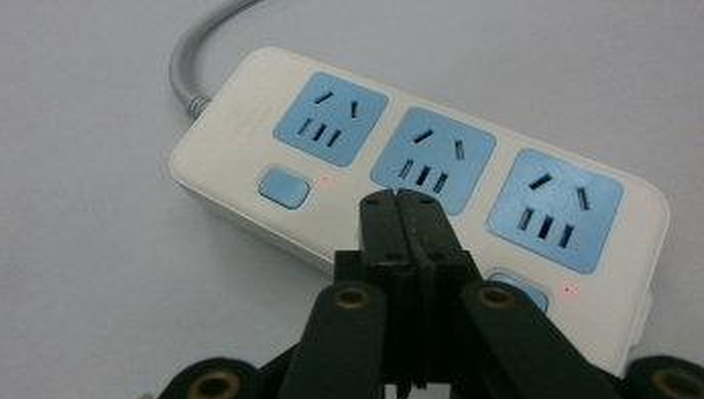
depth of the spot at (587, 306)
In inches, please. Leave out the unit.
4.9

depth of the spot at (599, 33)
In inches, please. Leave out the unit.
8.0

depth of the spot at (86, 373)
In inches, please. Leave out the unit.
6.7

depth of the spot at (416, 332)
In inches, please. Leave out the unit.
3.0

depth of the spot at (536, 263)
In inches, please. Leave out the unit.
5.2

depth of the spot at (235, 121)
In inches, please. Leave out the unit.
6.8

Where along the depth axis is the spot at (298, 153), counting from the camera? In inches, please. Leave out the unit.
6.4

